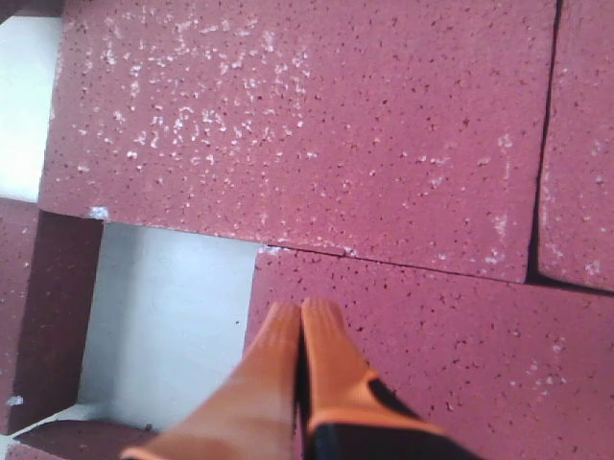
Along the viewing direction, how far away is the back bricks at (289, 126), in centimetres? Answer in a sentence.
From the viewpoint of this photo, the back bricks at (289, 126) is 21.2cm away.
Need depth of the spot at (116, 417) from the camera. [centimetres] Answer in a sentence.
The estimated depth of the spot at (116, 417) from the camera is 28.0cm.
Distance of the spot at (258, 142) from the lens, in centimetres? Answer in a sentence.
In camera coordinates, the spot at (258, 142) has a depth of 21.6cm.
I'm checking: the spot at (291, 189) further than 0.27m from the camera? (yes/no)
No.
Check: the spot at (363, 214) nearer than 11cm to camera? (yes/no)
No.
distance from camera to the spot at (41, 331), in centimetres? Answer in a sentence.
From the viewpoint of this photo, the spot at (41, 331) is 25.3cm away.
